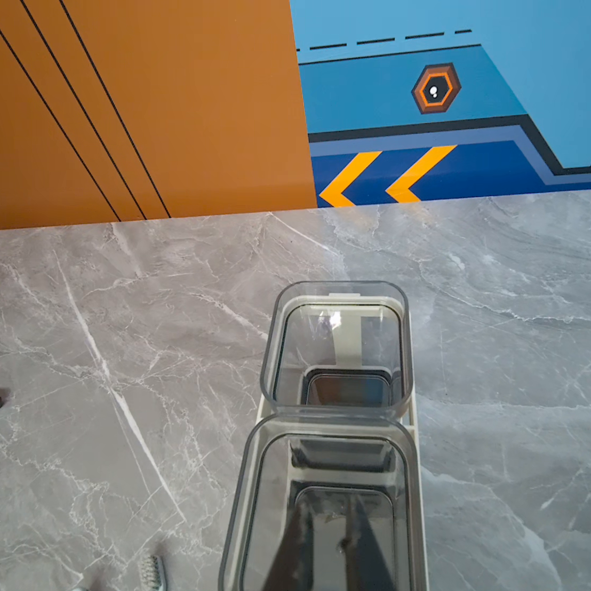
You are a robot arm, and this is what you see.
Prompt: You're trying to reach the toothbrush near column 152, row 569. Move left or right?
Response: Pretty sure it's left.

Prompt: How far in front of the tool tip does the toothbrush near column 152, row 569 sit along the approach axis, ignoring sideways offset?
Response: 7.2 cm.

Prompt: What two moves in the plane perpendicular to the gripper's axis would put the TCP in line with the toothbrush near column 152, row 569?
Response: You'd move 11.2 cm to the left and 14.9 cm down.

